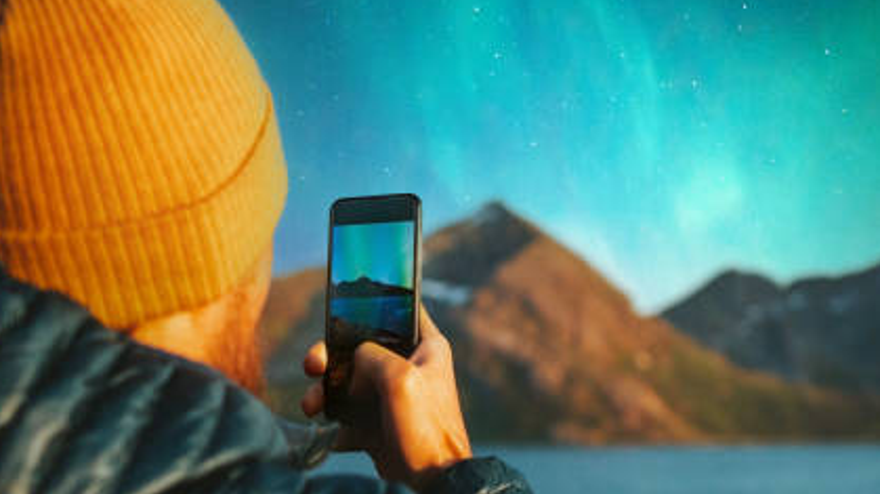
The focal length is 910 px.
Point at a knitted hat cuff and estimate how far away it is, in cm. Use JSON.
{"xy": [150, 247], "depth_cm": 47.4}
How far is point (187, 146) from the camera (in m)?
0.47
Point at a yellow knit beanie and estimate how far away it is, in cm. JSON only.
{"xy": [93, 122], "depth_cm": 44.2}
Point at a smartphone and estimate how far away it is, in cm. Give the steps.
Location: (370, 284)
Opposite edges: (341, 419), (387, 196)
Apparent size = sqrt((387 - 341)^2 + (419 - 196)^2) = 228 px
Actual size ≈ 14.8 cm
Depth = focal length * actual size / apparent size = 910 * 14.8 / 228 = 59.1 cm
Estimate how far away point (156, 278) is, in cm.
48.7
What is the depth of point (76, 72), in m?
0.44
